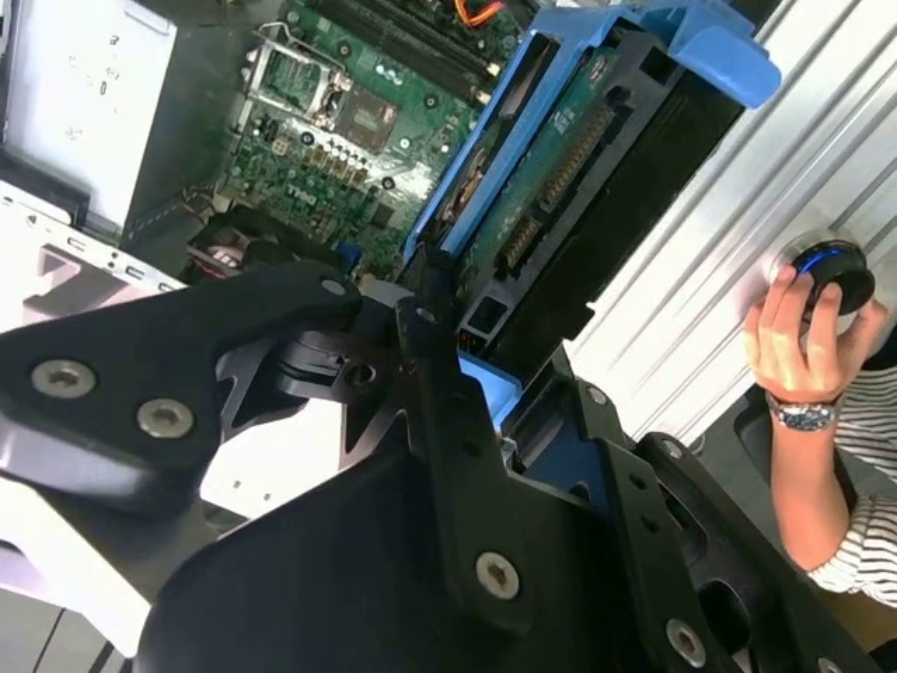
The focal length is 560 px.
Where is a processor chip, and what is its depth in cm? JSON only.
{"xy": [369, 118], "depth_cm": 44.3}
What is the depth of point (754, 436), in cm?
64.7
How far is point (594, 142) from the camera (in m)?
0.11
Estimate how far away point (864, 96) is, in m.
0.43
